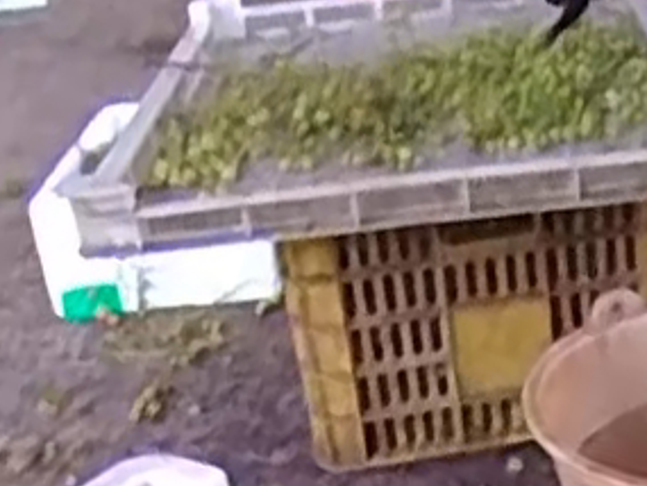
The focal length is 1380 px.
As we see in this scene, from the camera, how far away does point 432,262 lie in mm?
1255

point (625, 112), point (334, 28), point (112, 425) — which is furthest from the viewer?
point (334, 28)

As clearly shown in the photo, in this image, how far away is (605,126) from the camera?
122.4 cm

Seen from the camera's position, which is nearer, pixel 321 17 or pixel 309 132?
pixel 309 132

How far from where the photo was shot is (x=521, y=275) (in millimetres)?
1267

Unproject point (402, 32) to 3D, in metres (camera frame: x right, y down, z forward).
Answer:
(0.095, -0.249, 1.646)

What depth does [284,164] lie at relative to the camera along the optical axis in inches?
50.32

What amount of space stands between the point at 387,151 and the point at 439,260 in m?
0.110

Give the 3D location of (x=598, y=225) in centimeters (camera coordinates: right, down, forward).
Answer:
(25.0, -1.6, 124.2)

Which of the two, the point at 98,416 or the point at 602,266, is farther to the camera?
the point at 98,416

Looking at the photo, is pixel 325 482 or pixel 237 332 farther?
pixel 237 332

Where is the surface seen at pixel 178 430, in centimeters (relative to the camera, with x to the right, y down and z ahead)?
(-15.0, 19.4, 144.1)

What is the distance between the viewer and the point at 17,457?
1426mm

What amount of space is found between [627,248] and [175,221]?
417 millimetres

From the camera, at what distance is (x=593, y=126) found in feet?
4.017

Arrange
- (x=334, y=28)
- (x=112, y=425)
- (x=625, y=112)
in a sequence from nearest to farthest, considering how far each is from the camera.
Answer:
1. (x=625, y=112)
2. (x=112, y=425)
3. (x=334, y=28)

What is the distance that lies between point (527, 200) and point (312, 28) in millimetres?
614

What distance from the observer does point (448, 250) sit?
1246 millimetres

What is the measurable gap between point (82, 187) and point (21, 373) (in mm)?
537

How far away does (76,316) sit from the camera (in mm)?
1731

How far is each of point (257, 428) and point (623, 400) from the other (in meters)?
0.406

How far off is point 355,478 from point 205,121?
38.0 cm

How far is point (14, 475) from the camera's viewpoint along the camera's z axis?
4.609ft
